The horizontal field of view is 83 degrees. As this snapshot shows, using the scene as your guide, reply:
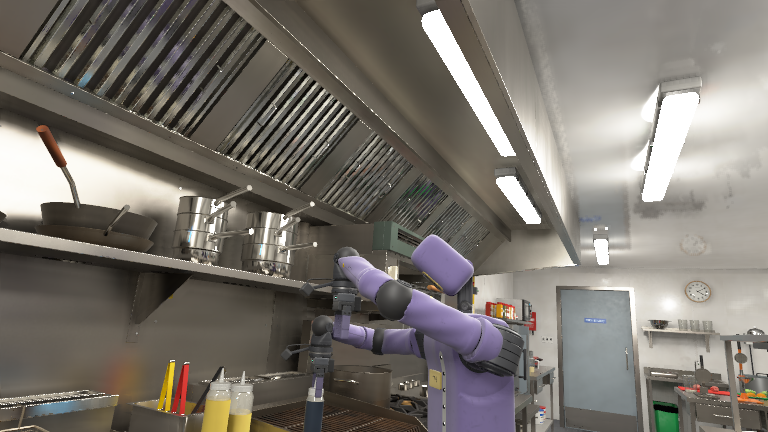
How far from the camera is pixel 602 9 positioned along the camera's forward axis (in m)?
1.402

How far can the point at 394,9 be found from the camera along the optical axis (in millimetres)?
1437

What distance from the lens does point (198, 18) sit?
4.149 ft

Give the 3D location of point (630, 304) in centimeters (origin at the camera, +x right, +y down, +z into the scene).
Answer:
(363.0, 130.3, 638.1)

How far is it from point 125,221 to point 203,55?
0.574 metres

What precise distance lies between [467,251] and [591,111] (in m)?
2.165

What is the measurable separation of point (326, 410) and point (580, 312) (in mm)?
5916

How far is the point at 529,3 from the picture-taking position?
1.397 m

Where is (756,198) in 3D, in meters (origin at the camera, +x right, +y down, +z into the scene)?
(2.652, -0.125, 3.085)

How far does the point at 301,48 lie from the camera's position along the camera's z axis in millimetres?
1473

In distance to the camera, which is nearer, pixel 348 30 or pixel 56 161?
pixel 56 161

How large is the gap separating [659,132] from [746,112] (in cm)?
38.2

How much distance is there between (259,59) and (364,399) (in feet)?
4.872

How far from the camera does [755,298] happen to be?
5.762 m

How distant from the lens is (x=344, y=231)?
2.230 meters

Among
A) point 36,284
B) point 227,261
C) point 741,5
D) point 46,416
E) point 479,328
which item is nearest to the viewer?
point 479,328

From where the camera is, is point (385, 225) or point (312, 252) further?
point (312, 252)

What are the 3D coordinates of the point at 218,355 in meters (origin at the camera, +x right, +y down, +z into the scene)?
(-0.671, 0.566, 1.757)

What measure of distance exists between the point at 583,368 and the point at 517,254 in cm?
328.6

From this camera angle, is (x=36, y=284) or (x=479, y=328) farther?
(x=36, y=284)

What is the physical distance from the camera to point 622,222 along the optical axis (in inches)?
156.46

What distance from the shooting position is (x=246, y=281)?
1.579 metres

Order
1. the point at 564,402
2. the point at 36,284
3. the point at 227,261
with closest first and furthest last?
the point at 36,284
the point at 227,261
the point at 564,402
